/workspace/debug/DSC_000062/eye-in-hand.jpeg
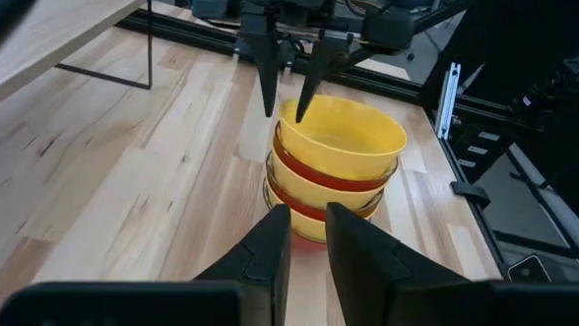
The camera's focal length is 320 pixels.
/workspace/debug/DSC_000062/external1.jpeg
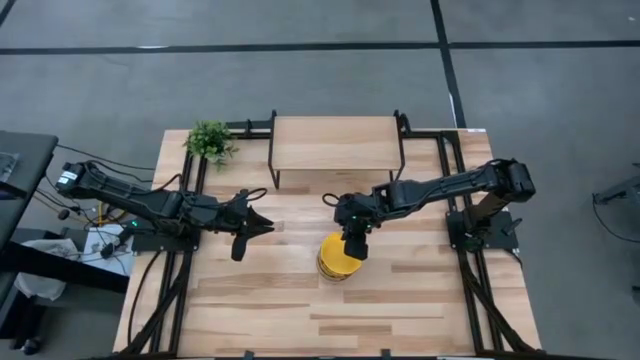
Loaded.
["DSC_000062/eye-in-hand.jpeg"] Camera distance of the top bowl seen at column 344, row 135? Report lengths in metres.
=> 0.337 meters
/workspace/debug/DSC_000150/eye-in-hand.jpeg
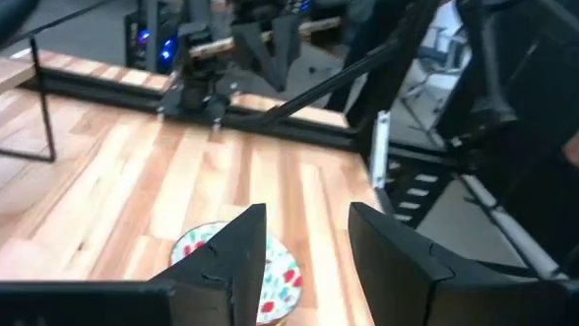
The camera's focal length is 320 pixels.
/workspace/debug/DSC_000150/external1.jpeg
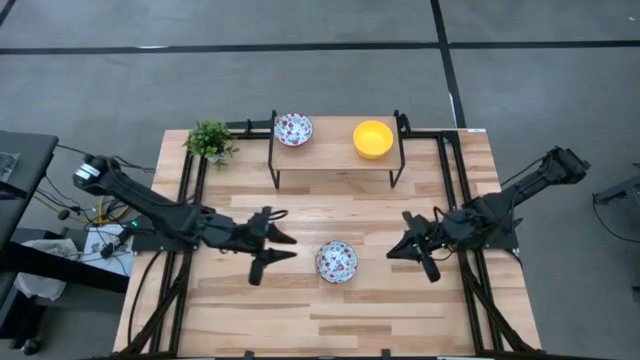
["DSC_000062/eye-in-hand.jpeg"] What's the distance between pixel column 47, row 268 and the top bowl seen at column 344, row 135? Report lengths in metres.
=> 0.303 meters
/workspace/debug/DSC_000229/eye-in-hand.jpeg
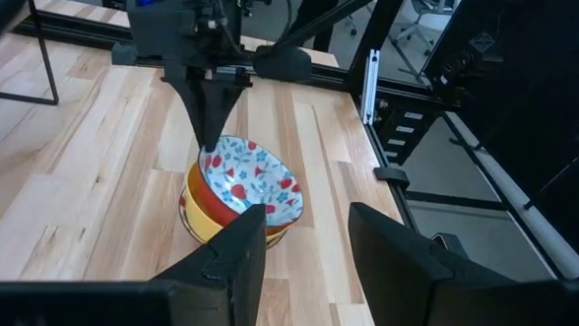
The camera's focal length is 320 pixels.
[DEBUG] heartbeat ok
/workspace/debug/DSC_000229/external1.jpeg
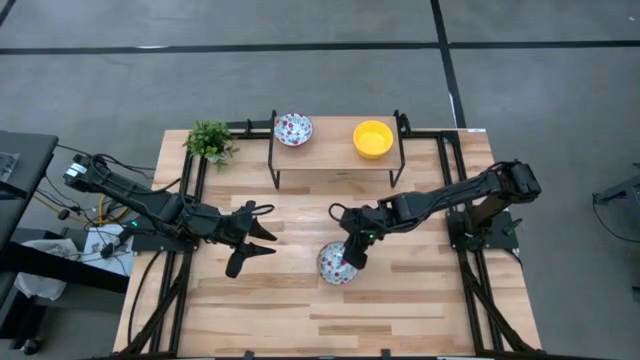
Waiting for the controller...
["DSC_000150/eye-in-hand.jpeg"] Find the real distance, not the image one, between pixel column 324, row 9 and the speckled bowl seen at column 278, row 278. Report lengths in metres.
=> 0.284 meters
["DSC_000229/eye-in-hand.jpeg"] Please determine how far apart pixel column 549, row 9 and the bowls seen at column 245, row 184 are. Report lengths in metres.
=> 2.513 meters
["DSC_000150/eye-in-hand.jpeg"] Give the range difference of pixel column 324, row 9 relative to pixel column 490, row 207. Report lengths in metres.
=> -1.930 meters
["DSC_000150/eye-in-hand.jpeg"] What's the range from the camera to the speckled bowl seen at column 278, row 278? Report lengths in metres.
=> 0.317 meters
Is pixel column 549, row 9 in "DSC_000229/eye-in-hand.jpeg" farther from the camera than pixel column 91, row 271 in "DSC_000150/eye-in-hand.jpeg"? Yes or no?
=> yes
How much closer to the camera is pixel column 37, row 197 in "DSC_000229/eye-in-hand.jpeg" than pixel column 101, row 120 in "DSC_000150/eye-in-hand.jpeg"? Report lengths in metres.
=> 0.207 meters
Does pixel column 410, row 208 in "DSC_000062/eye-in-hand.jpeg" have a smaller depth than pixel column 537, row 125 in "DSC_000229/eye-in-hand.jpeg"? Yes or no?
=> yes
